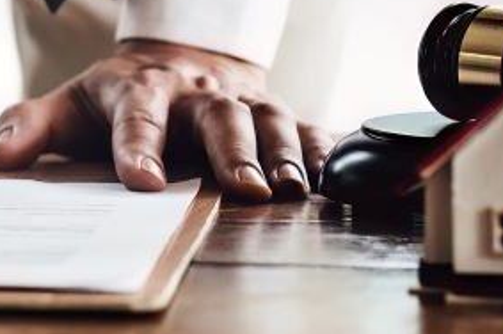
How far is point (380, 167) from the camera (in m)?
1.350
